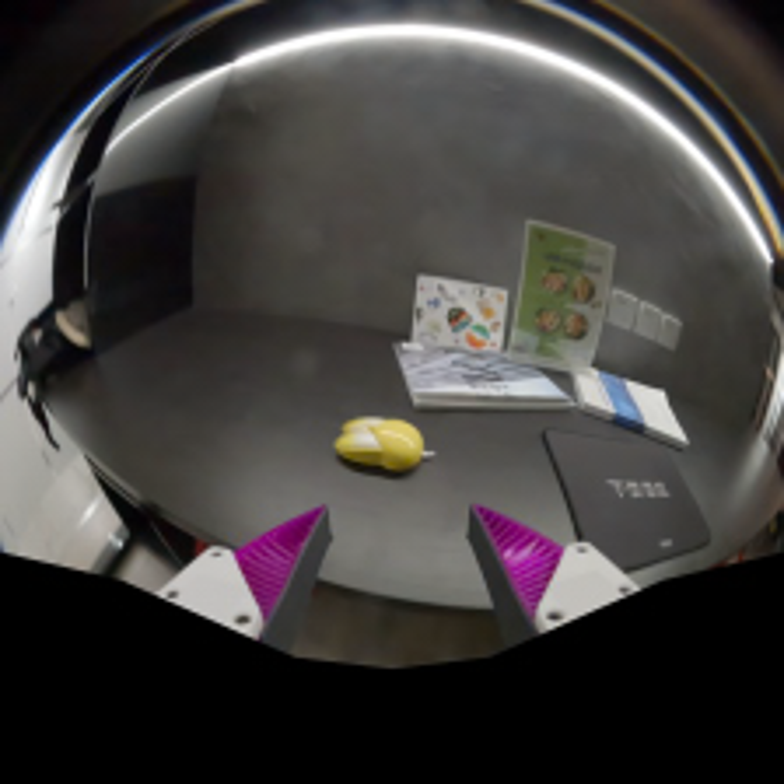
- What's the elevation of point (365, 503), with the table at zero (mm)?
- 0 mm
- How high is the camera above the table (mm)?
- 235 mm
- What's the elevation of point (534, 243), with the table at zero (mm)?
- 273 mm
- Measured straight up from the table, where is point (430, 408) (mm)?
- 0 mm
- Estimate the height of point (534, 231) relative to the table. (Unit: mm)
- 299 mm
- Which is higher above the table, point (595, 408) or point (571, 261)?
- point (571, 261)
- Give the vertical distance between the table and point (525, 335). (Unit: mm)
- 73 mm
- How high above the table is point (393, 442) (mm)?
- 35 mm
